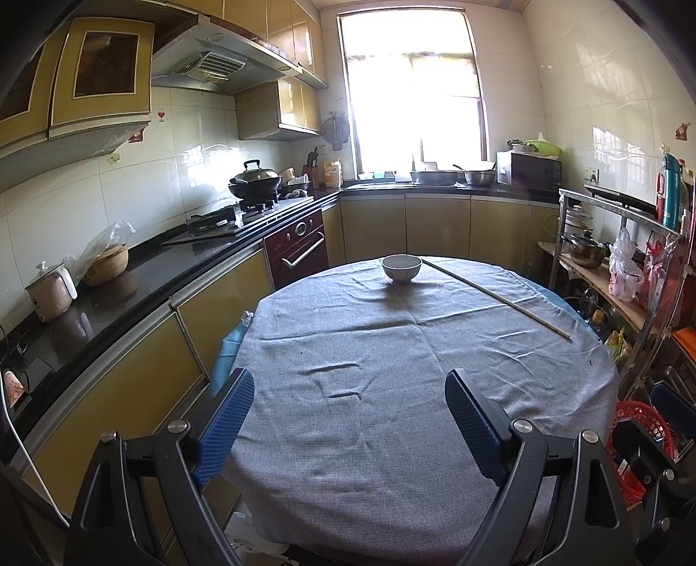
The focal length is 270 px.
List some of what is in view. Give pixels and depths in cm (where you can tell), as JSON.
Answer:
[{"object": "black counter", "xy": [143, 278], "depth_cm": 55.1}, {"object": "long thin stick", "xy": [496, 296], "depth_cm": 62.0}, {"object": "white bowl", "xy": [401, 268], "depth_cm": 69.5}, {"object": "metal rack", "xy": [625, 211]}, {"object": "red basket", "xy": [634, 411]}, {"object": "microwave", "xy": [528, 170], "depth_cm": 137.6}]

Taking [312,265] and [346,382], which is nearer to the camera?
[346,382]

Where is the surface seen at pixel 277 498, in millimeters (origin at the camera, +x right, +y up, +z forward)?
(-86, -244, 255)

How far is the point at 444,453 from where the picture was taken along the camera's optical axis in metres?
0.293

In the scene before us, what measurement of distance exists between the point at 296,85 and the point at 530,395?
6.880 feet

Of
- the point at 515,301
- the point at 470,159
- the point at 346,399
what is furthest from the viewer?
the point at 470,159

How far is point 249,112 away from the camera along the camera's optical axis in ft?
4.276

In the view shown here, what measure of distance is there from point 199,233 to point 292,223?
1.246 ft

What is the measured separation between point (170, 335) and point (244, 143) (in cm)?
151.1

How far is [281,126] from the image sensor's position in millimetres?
1344

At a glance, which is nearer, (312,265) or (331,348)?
(331,348)

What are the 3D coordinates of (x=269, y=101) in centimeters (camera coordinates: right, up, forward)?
(-47.3, 120.6, 124.7)

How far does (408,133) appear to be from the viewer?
1.879 metres

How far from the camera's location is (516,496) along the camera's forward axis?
4.2 centimetres

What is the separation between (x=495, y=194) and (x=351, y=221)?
3.209ft

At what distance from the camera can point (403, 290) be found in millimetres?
706

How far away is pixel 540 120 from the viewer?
1.411 m

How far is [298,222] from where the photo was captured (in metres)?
1.104
